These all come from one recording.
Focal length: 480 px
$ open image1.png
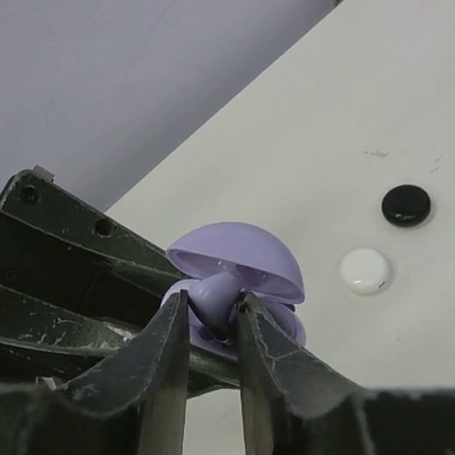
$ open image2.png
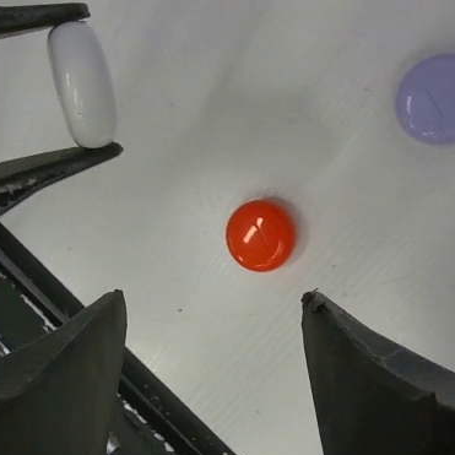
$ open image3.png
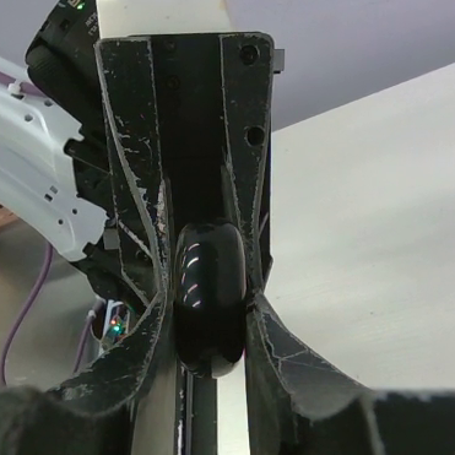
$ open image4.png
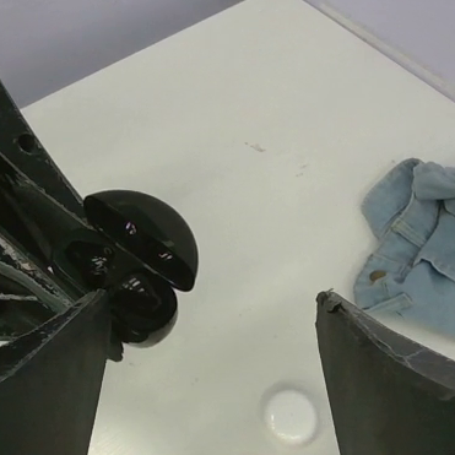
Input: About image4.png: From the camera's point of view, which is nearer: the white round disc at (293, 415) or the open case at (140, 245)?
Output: the open case
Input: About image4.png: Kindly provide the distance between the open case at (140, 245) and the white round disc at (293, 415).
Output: ~0.347 m
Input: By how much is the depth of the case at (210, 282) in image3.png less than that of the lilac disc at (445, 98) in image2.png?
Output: 0.133 m
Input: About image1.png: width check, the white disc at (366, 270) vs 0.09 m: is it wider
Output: no
